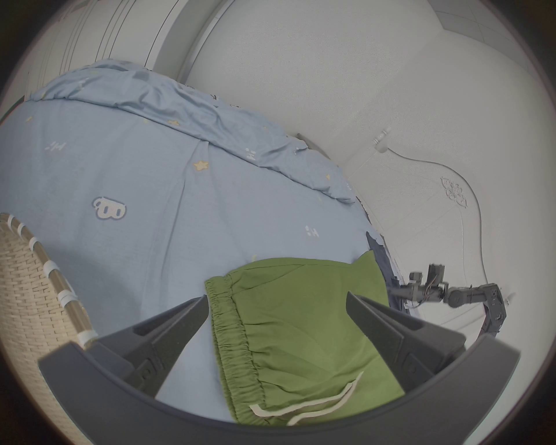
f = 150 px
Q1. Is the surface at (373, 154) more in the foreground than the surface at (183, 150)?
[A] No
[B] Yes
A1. [A]

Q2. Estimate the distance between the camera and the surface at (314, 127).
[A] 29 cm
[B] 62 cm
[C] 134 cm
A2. [C]

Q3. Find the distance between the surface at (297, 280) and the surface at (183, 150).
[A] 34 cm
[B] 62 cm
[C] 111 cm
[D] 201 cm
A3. [A]

